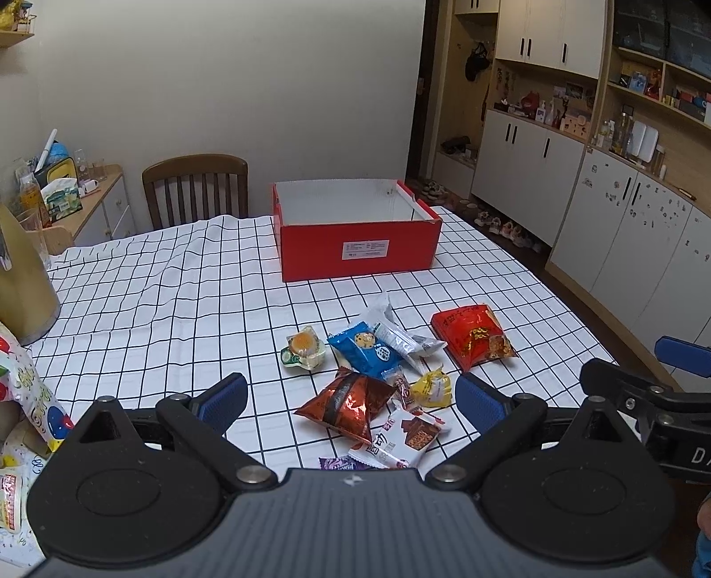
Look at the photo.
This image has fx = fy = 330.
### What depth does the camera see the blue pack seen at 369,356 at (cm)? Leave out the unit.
39.8

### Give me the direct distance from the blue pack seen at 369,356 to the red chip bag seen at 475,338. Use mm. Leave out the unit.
146

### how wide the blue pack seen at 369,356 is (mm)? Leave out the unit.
46

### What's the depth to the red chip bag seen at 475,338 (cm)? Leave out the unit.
41.9

